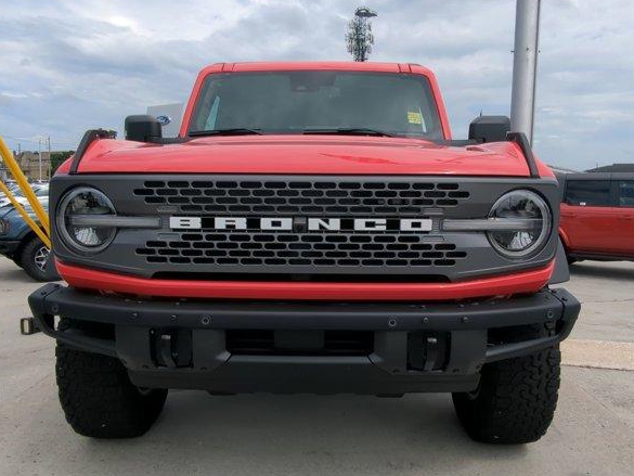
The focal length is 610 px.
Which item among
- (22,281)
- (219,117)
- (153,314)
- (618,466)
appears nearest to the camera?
(153,314)

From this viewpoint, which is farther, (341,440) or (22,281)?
(22,281)

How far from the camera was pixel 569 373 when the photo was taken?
14.0ft

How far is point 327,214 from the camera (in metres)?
2.29

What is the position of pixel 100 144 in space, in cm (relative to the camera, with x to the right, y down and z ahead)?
(-95, -41, 267)

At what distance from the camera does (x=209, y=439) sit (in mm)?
3143

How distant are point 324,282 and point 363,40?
35.9 metres

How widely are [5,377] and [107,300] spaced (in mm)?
2301

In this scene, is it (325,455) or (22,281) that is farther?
(22,281)

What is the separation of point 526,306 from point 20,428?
2684mm

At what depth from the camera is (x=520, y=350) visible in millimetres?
2385

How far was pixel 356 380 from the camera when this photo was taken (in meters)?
2.30

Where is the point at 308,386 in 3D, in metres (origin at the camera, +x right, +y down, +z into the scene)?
(-0.03, 0.57, 2.32)

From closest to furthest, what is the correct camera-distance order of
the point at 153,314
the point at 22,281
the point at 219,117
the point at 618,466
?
the point at 153,314 < the point at 618,466 < the point at 219,117 < the point at 22,281

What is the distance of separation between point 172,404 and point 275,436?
31.3 inches

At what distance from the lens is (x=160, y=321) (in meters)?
2.23

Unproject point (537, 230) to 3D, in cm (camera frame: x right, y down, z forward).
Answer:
(87, -3, 239)

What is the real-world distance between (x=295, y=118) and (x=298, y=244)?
1.74 metres

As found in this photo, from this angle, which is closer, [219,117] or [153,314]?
[153,314]

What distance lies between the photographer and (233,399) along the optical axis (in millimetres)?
3728

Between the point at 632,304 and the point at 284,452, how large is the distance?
6.00 m

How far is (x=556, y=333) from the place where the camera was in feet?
8.10

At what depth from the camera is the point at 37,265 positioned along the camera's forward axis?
343 inches
